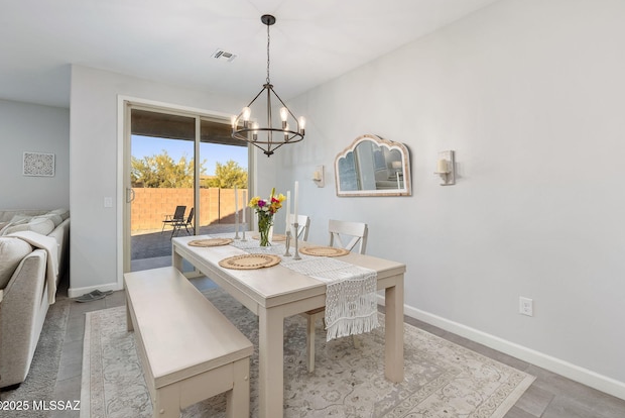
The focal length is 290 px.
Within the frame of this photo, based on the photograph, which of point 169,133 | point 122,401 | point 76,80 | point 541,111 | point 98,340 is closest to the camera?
point 122,401

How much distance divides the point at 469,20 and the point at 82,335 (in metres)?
3.87

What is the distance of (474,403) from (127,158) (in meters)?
4.04

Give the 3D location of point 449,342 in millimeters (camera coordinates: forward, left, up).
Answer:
(2188, -1027, -1002)

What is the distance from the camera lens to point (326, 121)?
3598mm

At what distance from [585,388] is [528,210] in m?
1.06

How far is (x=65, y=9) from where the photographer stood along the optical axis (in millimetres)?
2243

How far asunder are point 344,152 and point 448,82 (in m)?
1.22

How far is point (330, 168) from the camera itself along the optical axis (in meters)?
3.55

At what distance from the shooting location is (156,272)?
7.87 ft

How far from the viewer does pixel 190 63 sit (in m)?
3.12

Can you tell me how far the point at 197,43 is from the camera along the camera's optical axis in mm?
2739

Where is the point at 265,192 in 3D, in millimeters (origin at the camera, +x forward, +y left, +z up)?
(4553, 725, 258)

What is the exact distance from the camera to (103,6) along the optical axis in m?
2.19

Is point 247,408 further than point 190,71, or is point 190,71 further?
point 190,71

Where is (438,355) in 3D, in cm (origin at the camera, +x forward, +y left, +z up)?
(200, -86, -101)

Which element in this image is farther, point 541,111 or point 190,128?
point 190,128

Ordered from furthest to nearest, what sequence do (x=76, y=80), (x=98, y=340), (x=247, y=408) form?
(x=76, y=80)
(x=98, y=340)
(x=247, y=408)

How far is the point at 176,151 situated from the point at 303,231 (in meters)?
2.26

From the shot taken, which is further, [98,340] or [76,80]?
[76,80]

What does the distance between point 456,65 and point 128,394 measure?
123 inches

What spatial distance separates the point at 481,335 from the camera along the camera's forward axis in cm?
218

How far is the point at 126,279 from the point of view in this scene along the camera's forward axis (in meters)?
2.23
